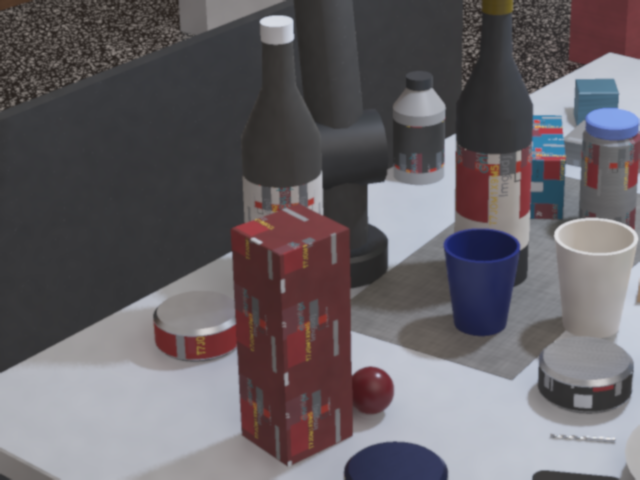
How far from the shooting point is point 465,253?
163.4cm

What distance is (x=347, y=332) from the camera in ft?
4.641

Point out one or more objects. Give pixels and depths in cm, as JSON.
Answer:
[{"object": "box", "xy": [293, 332], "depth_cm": 137.2}]

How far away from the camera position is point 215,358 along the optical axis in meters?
1.586

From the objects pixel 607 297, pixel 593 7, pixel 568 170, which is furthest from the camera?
pixel 593 7

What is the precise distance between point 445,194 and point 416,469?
0.604 m

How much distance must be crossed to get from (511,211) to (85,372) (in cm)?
44.6

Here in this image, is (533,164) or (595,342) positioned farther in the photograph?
(533,164)

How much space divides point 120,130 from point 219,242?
26.0 centimetres

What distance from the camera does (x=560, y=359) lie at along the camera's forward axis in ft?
4.937

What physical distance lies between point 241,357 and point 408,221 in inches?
18.31

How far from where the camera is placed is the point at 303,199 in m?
1.586

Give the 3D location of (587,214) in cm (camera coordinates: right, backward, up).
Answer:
(28.4, -178.0, 2.7)

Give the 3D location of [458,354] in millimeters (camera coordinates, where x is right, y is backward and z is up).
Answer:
(131, -1584, -108)

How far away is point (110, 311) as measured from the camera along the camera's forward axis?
6.733 feet

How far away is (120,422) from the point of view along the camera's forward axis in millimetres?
1493

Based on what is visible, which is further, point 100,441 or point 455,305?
point 455,305

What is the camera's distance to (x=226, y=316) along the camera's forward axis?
159.1 cm
